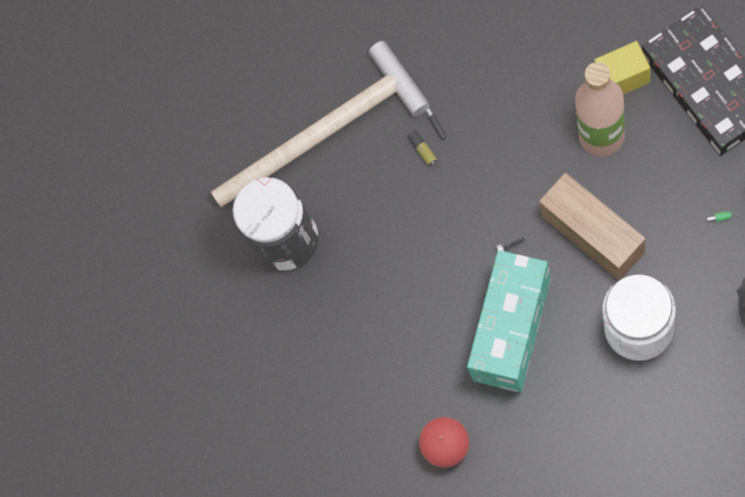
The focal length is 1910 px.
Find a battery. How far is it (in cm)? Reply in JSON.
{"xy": [422, 147], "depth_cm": 253.5}
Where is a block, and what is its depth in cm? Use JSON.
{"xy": [592, 227], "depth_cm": 241.8}
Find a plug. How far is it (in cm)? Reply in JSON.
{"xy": [436, 124], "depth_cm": 254.7}
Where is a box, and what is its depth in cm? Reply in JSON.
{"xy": [702, 76], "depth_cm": 248.1}
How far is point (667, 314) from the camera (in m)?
2.32
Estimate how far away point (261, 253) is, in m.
2.45
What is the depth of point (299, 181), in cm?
256.2
